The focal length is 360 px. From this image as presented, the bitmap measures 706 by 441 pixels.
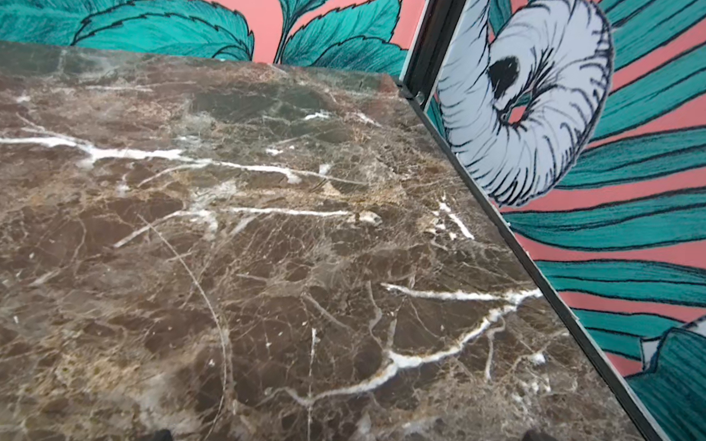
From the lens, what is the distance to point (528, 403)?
0.19m

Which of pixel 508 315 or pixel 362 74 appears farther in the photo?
pixel 362 74

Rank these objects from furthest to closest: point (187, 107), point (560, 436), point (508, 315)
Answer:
point (187, 107) → point (508, 315) → point (560, 436)

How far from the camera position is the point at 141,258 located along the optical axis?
19.4 cm

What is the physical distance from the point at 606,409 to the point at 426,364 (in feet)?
0.36

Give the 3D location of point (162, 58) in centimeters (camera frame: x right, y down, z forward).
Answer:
(-17.9, -14.1, 34.1)

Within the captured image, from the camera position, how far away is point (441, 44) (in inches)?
17.65

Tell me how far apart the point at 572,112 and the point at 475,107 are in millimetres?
120

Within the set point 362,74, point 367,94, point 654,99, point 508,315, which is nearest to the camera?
point 508,315

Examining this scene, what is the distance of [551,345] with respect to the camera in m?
0.22

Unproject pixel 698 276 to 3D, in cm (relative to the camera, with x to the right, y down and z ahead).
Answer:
(22.1, 3.4, 23.2)

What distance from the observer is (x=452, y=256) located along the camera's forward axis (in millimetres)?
255

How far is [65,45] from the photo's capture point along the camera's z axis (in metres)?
0.32

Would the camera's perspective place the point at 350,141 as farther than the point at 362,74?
No

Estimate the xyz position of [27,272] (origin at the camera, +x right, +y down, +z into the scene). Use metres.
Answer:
(-0.165, 0.025, 0.174)

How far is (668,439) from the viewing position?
248 mm

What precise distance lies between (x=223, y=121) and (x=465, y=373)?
25.3cm

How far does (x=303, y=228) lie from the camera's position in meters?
0.24

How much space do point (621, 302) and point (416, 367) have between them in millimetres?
193

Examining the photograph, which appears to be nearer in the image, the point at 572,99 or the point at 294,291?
the point at 294,291

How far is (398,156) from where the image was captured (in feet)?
1.06

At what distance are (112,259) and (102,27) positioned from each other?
0.28m

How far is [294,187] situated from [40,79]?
215mm
